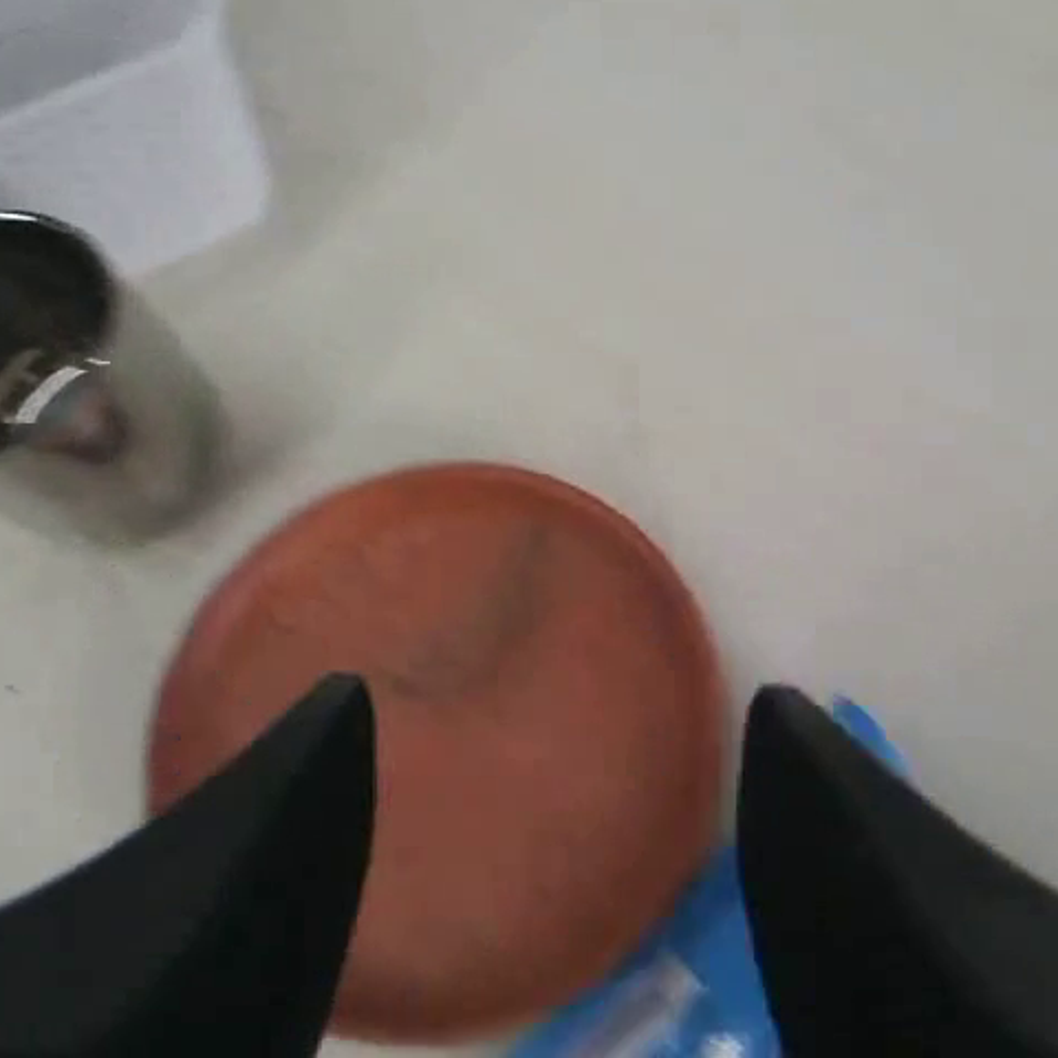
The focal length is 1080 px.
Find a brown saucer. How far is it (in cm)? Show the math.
Location: (530, 649)
Endpoints: (279, 530), (629, 947)
Apparent size = sqrt((629 - 279)**2 + (947 - 530)**2) = 544 px
True size ~ 13.8 cm
Depth = focal length * true size / apparent size = 1080 * 13.8 / 544 = 27.4 cm
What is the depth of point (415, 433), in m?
0.320
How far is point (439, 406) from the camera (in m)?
0.322
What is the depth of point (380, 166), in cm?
34.9
